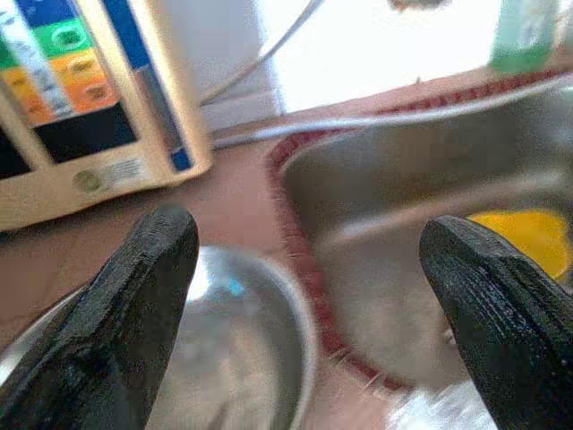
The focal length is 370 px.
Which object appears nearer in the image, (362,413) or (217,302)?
(362,413)

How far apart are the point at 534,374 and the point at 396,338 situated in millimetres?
317

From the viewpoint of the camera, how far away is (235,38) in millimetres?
420

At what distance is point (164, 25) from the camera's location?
0.916 feet

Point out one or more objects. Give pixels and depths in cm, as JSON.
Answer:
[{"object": "steel bowl", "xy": [241, 357], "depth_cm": 19.2}, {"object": "yellow bowl", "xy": [529, 234], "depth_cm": 37.8}]

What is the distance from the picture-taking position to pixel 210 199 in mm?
332

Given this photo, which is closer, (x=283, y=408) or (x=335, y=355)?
(x=283, y=408)

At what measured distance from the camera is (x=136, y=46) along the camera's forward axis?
0.26 m

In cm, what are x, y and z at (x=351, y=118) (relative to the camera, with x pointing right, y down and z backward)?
(7.1, -11.0, -41.5)

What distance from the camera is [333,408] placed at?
16.1 cm

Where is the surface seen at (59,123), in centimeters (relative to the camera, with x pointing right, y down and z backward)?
(-17.5, -6.9, -27.4)

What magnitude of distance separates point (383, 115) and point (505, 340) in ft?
1.27

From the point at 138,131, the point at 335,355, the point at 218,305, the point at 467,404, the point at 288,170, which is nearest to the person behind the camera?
the point at 467,404

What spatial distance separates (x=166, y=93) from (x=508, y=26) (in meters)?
0.41

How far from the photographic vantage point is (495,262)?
0.07 meters

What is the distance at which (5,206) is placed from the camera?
0.980 feet

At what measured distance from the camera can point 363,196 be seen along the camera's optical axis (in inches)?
18.13

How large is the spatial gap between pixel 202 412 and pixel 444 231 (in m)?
0.15
